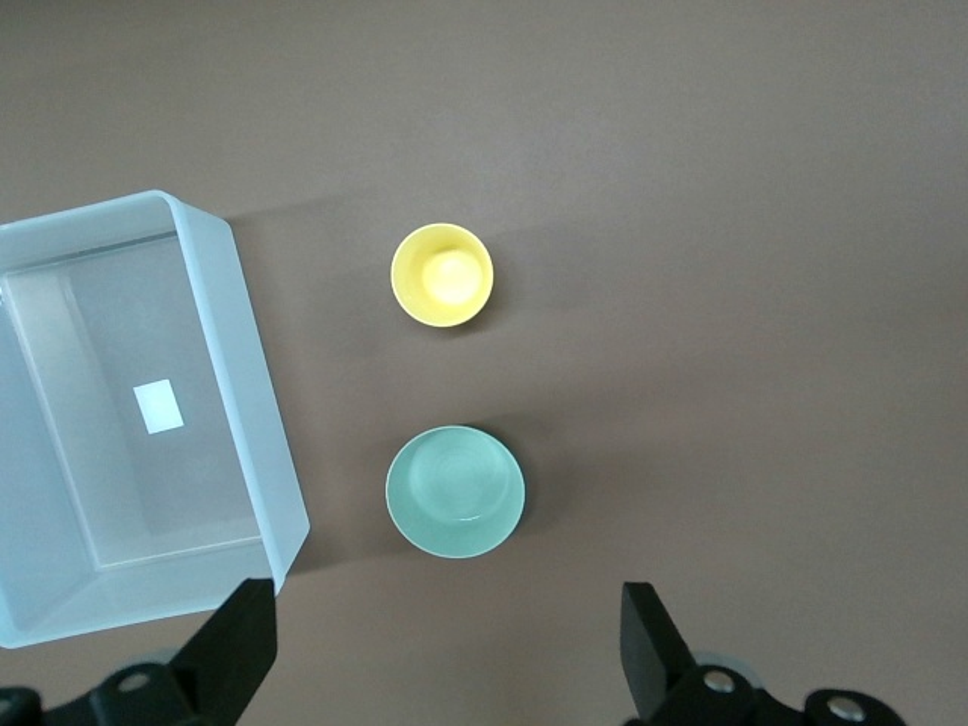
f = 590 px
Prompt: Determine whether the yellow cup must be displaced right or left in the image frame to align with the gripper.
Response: right

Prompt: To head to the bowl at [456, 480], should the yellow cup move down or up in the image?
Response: down

